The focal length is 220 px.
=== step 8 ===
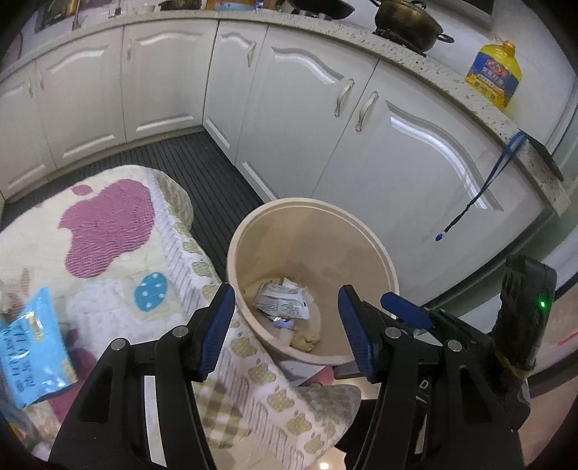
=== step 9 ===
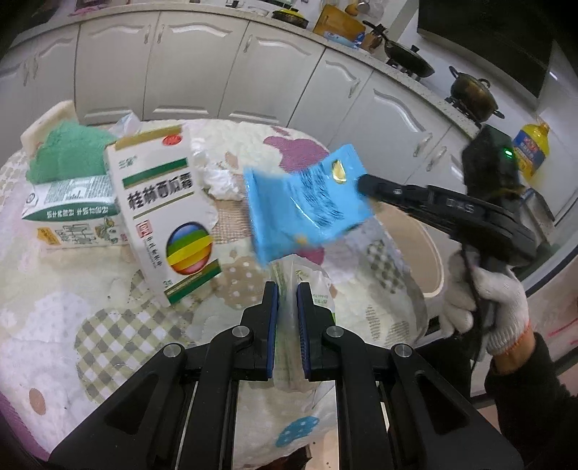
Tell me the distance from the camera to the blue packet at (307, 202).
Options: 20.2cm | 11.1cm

20.2cm

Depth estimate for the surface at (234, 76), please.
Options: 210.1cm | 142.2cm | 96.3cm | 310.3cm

96.3cm

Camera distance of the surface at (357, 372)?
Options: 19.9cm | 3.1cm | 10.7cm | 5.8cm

5.8cm

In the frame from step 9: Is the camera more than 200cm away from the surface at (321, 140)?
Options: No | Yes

No

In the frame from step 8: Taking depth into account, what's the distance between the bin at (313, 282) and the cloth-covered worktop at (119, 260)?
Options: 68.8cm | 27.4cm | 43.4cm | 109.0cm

43.4cm

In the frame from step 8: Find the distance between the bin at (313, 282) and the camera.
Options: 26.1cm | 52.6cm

52.6cm

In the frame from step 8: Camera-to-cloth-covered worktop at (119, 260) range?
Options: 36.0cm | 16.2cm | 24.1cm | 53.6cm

16.2cm

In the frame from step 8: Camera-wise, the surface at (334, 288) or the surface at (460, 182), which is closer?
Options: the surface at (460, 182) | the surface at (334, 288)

the surface at (460, 182)

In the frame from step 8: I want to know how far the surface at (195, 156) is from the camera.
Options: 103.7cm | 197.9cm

103.7cm

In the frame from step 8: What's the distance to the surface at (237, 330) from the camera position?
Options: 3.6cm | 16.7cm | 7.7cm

16.7cm

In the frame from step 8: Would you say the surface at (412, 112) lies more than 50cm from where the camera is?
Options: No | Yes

No

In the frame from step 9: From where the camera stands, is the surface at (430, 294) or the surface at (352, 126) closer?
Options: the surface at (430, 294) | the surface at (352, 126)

the surface at (430, 294)

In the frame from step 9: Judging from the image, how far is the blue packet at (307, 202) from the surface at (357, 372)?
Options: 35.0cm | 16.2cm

16.2cm

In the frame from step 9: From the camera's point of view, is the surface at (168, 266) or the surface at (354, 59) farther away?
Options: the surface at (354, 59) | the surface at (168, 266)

the surface at (354, 59)

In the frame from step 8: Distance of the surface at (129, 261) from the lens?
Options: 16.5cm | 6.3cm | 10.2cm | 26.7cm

16.5cm

